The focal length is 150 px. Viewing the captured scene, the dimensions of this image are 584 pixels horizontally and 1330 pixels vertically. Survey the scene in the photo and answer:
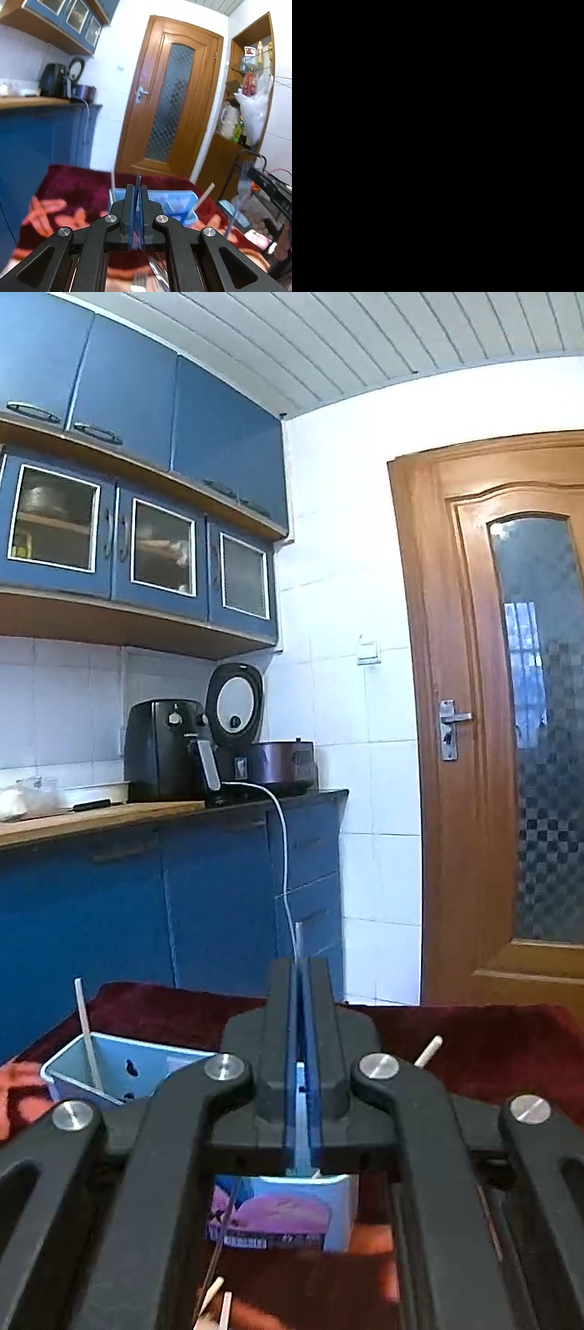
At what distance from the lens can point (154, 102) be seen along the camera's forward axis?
1462 millimetres

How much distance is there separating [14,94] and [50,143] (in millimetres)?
415

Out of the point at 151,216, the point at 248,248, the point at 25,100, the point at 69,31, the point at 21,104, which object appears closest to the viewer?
the point at 151,216

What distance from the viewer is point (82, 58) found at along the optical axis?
1.360 meters

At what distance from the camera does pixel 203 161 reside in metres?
1.564

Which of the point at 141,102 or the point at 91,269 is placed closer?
the point at 91,269

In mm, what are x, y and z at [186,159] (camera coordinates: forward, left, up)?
(1605, -445, -144)

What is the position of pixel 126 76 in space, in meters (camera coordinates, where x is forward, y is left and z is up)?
(1.422, 0.197, 0.713)

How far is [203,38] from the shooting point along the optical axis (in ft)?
4.150

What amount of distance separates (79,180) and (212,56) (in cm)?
168.6

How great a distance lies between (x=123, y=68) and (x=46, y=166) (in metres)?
1.178

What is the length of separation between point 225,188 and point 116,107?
126.3 centimetres

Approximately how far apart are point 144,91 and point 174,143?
620 mm

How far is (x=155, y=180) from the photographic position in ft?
1.920

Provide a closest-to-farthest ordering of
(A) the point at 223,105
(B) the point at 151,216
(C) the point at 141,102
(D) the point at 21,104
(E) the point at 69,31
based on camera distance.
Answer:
1. (B) the point at 151,216
2. (D) the point at 21,104
3. (E) the point at 69,31
4. (A) the point at 223,105
5. (C) the point at 141,102

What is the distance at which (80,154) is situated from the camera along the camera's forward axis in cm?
129.2

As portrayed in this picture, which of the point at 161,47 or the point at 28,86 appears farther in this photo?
the point at 161,47

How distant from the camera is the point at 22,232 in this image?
0.632ft

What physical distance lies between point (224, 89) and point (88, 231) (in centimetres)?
164.1

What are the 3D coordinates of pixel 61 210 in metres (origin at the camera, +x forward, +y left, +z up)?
(0.296, 0.200, -0.153)

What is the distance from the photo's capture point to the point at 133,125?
4.996 ft

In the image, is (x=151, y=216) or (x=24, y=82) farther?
(x=24, y=82)

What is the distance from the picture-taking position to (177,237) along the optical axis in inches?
2.44
